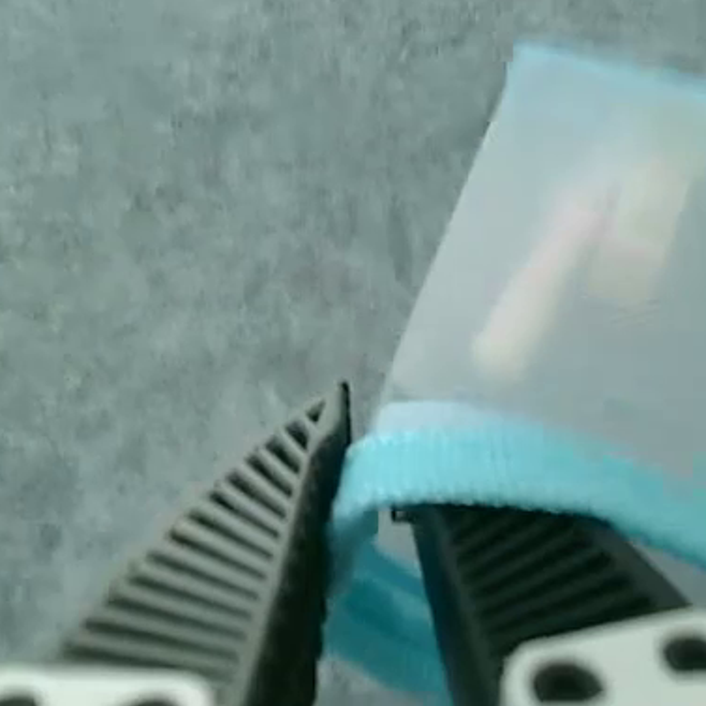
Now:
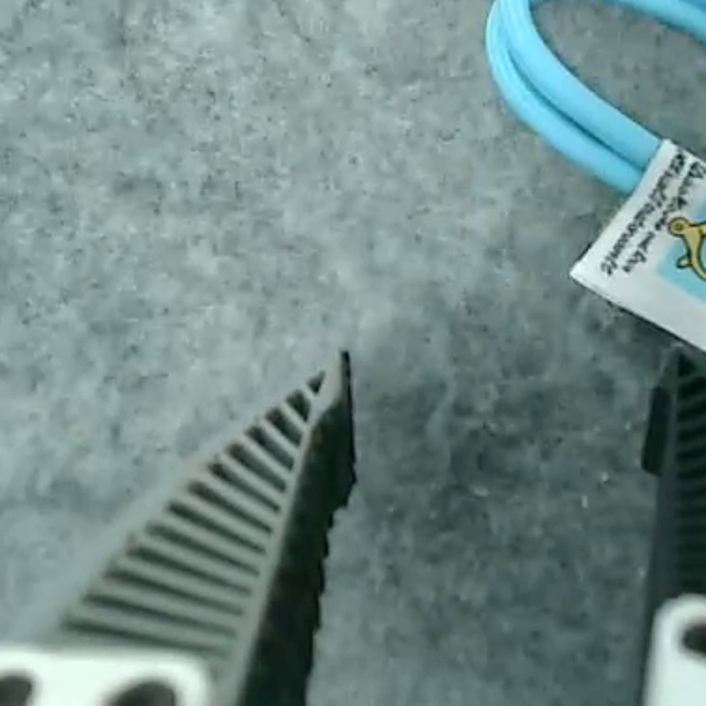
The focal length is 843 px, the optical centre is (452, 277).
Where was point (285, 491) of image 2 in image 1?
on the gripper
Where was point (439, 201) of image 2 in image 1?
hidden
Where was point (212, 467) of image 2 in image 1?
on the gripper
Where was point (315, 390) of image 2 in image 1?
on the gripper
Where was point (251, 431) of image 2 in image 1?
on the gripper
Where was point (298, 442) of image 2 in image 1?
on the gripper
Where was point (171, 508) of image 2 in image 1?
on the gripper
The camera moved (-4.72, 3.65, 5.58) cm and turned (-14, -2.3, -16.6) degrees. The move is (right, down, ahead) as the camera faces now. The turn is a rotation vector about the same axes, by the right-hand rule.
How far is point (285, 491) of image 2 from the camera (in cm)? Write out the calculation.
Match in image 1: it moves with the camera, so can't triangulate
Depth by eye ~ 10.0 cm
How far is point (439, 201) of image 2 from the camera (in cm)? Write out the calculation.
Match in image 1: hidden, so can't triangulate
Depth by eye ~ 14.7 cm
